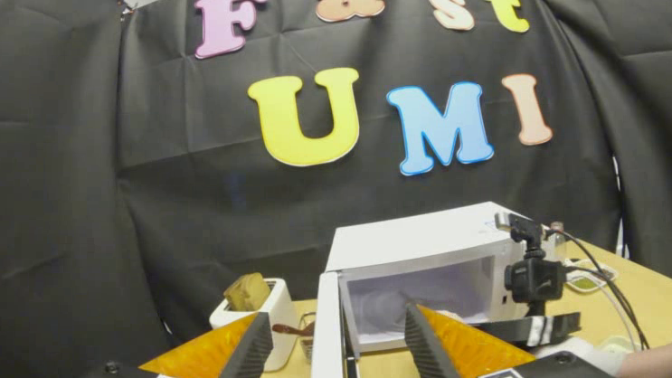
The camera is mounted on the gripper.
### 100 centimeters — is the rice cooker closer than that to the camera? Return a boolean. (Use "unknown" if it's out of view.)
unknown

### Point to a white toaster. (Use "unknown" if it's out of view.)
x=280, y=316

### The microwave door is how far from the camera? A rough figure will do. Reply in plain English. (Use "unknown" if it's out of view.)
Roughly 23 centimeters from the viewpoint.

